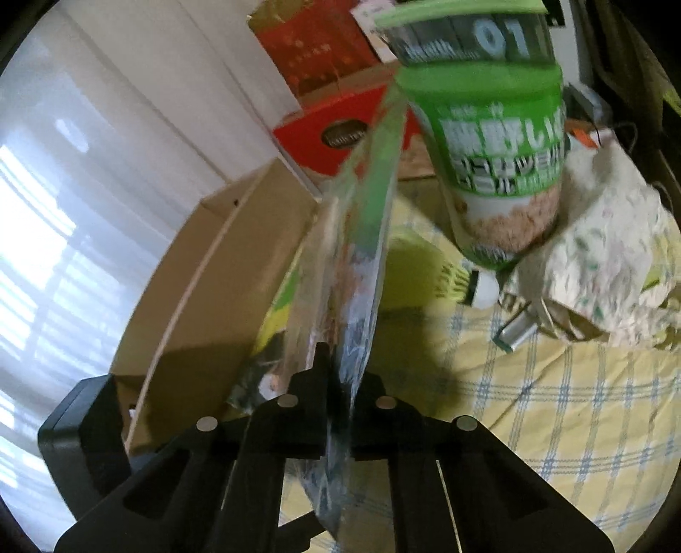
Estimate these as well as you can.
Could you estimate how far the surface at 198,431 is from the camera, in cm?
6.2 centimeters, roughly.
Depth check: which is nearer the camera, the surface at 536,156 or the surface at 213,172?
Should be the surface at 536,156.
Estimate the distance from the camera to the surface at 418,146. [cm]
I'd estimate 47.8 centimeters.
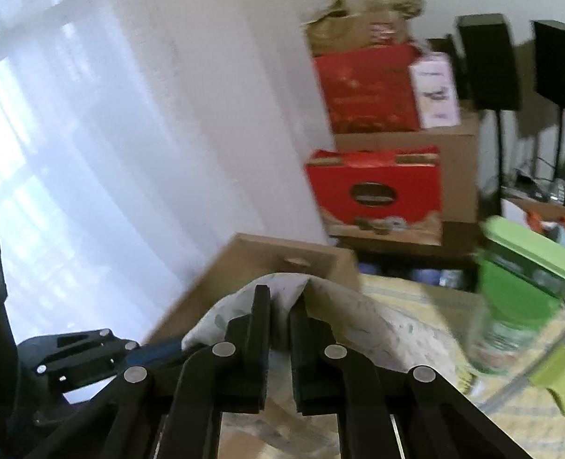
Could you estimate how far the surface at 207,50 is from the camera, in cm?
37.6 centimeters, roughly.
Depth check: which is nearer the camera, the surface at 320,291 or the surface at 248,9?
Should be the surface at 320,291.
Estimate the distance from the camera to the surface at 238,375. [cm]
I'd estimate 7.5 centimeters.
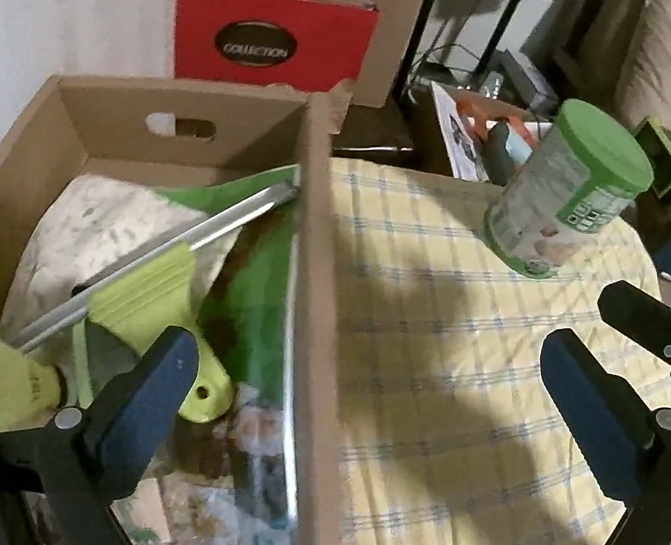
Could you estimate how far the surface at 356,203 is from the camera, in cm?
35.5 centimeters, roughly.
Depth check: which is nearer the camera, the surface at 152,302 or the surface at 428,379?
Should be the surface at 152,302.
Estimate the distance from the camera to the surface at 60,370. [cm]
I'd estimate 19.3 centimeters.
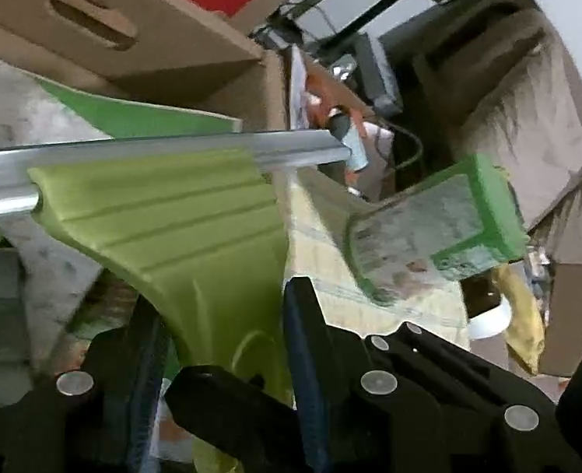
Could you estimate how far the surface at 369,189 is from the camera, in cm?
94.2 centimeters, roughly.
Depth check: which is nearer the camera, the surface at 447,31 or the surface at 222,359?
Should be the surface at 222,359.
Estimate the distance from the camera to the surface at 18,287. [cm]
I'd estimate 17.3 centimeters.
